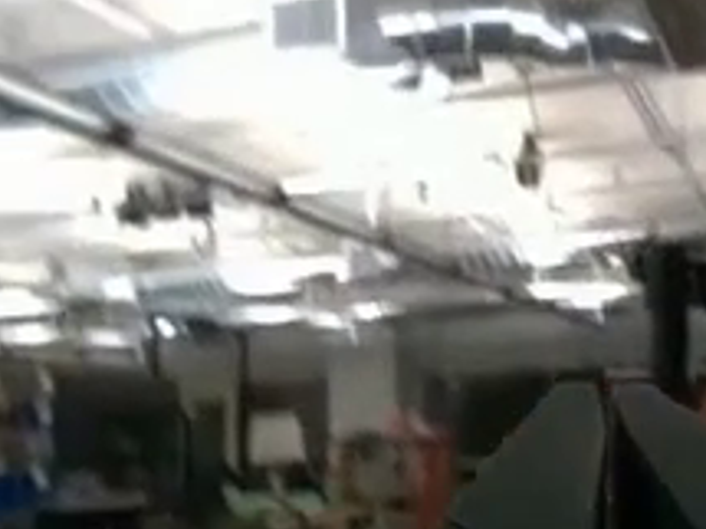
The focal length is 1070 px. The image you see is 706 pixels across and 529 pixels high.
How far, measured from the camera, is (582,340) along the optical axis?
481.1 cm

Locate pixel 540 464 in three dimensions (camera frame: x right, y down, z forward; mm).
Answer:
(15, 16, 83)

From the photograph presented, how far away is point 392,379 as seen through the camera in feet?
16.150

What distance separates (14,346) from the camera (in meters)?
5.094

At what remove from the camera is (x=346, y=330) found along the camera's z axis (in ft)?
16.549

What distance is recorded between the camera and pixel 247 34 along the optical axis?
12.954 ft

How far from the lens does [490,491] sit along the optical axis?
78 mm

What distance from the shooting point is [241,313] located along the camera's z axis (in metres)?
5.131

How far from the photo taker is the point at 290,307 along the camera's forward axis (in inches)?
201.28

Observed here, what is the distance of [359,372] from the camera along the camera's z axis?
4957 millimetres
